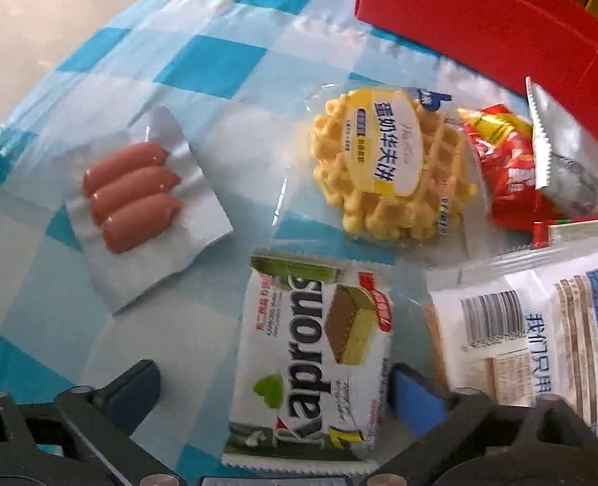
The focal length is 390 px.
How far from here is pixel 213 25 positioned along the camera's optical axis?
24.2 cm

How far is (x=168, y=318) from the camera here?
15.3cm

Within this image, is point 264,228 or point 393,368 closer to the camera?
point 393,368

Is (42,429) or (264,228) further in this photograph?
(264,228)

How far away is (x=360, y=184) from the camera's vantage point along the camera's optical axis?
0.514 feet

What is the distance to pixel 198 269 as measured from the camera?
16.3 cm

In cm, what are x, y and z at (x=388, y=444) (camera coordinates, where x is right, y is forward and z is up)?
(3.7, 13.6, -7.9)

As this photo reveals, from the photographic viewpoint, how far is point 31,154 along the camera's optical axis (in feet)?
0.613

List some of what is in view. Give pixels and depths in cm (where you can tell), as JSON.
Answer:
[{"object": "bread pack", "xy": [534, 340]}, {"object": "blue checked cloth", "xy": [194, 62], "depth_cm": 22.1}, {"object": "waffle", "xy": [390, 165], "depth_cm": 16.0}, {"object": "silver pouch", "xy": [560, 150], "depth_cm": 15.9}, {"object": "sausage pack", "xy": [143, 206], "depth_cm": 16.0}, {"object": "red box", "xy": [509, 36], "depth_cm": 20.4}]

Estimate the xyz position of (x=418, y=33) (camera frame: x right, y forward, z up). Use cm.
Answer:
(8.7, 24.0, 15.3)

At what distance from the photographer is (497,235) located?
179mm

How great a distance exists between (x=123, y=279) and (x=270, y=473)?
103 mm

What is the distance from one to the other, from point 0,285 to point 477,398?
213mm

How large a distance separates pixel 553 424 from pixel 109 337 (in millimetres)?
166

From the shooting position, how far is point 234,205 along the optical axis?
0.177m

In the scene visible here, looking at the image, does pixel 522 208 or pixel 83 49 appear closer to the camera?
pixel 522 208

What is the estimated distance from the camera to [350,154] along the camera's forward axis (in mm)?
162
